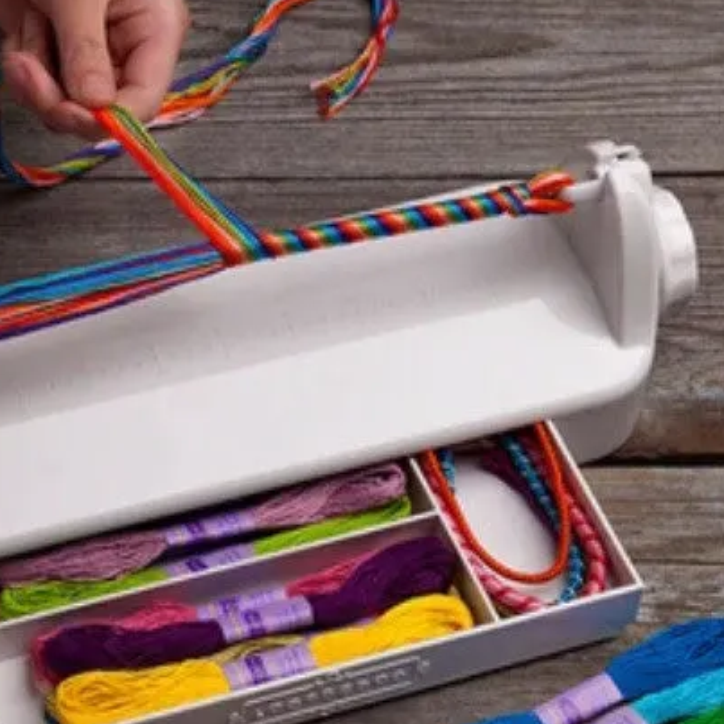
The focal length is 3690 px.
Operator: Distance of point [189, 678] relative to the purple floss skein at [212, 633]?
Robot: Around 0.02 m, point to point.
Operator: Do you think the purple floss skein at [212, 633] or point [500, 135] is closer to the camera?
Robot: It looks like the purple floss skein at [212, 633] is nearer.
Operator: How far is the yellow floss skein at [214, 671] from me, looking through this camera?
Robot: Close to 1.26 m.
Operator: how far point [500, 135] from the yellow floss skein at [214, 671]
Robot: roughly 0.31 m
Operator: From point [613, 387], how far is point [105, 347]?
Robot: Estimated: 0.18 m.
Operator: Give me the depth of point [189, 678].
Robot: Looks like 1.26 m.
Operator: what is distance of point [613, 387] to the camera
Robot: It's about 1.31 m away.
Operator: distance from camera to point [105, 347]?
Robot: It's about 1.29 m away.
